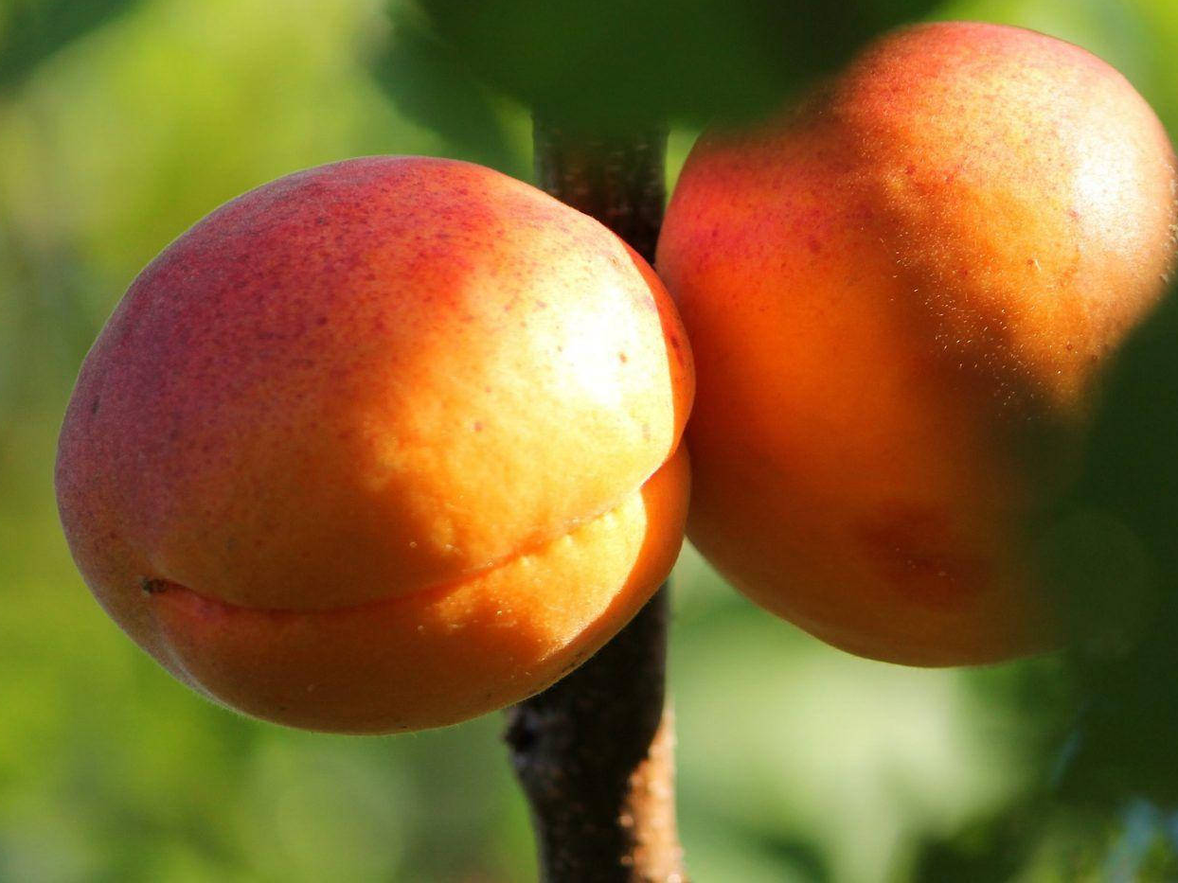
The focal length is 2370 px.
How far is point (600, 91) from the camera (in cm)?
10.6
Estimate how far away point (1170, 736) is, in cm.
9.7
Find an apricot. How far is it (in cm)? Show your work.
Pixel: (913, 328)
Edges: (826, 640), (1006, 28)
Size in pixels = sqrt((1006 - 826)^2 + (640 - 28)^2) = 638 px
Physical size ≈ 4.8 cm
Depth = focal length * physical size / size in pixels = 2370 * 4.8 / 638 = 17.8 cm
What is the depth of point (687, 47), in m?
0.108
